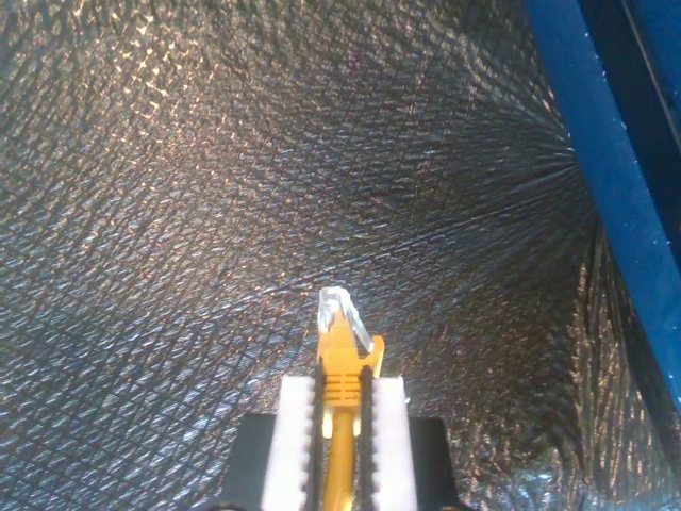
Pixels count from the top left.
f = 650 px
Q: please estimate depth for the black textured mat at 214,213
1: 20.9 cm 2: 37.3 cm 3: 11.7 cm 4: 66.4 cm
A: 2: 37.3 cm
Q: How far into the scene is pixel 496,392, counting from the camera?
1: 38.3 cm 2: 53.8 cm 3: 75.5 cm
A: 1: 38.3 cm
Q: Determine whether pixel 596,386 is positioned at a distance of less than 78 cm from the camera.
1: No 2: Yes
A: 2: Yes
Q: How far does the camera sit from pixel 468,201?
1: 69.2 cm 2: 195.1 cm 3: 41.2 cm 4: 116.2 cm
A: 3: 41.2 cm
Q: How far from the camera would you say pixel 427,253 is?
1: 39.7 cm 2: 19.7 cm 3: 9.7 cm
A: 1: 39.7 cm
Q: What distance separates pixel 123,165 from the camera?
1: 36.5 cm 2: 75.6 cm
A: 1: 36.5 cm
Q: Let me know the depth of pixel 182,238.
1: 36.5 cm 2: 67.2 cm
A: 1: 36.5 cm
